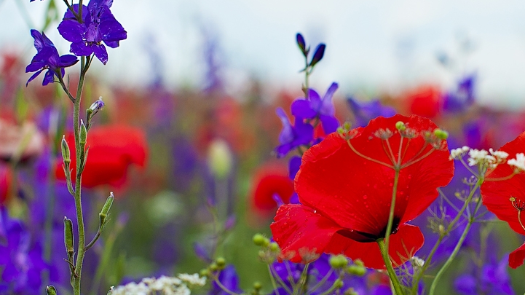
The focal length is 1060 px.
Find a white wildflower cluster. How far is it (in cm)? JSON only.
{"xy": [158, 290], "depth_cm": 36.3}
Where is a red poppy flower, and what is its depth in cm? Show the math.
Location: (365, 191)
Opposite edges: (281, 248), (442, 139)
Size in pixels = sqrt((442 - 281)^2 + (248 - 139)^2) = 194 px
True size: about 6.6 cm
Distance = focal length * true size / size in pixels = 1060 * 6.6 / 194 = 36.1 cm
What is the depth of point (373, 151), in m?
0.363
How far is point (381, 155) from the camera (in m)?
0.363
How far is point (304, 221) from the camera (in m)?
0.370
